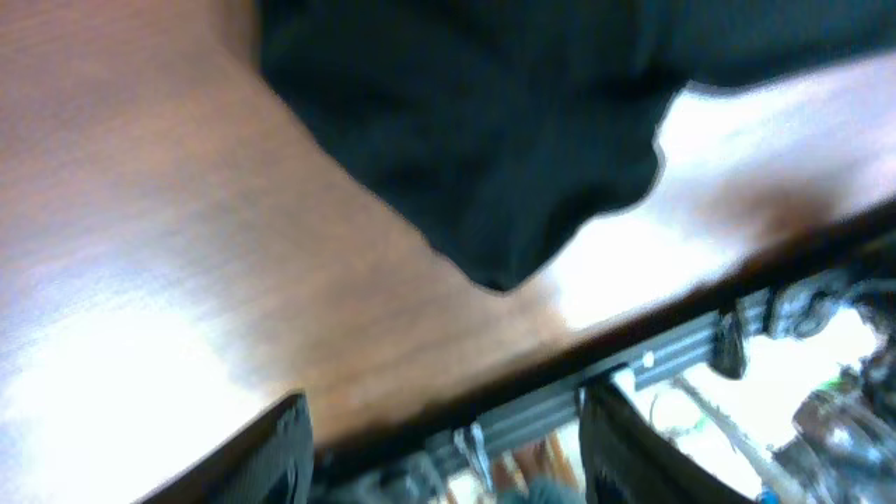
Should the TCP slide left or right to align with the black fabric at (480, 104)? -> From what I can see, right.
Along the viewing direction, how far away is the black fabric at (480, 104)? Give it in cm. Round it. -> Approximately 23 cm.
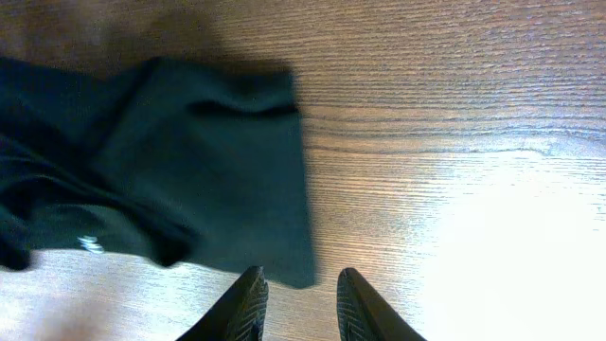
Should the TCP slide left or right to align with the fabric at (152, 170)? -> From what I can see, left.
Along the viewing direction, how far away is the fabric? Give it in cm. Round it. -> Approximately 24 cm.
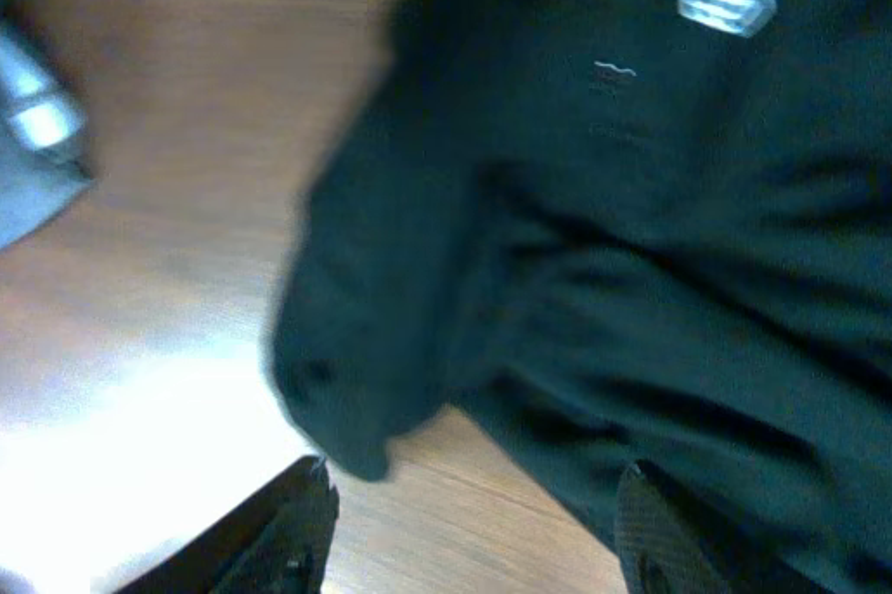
Should the TCP slide left or right to align with the black fabric at (679, 258)? -> From what I can see, right.
Along the viewing direction, how far away is the black fabric at (679, 258)? Give it in cm. Round it. -> Approximately 25 cm.
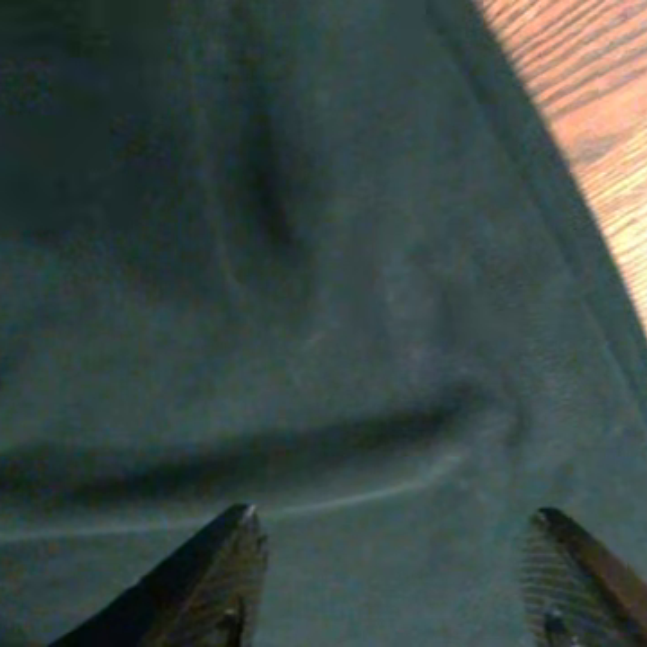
Should the TCP slide left or right to align with the black fabric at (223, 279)? -> From what I can see, left.
Along the viewing direction, how far away is the black fabric? Give it in cm. Round it. -> Approximately 21 cm.
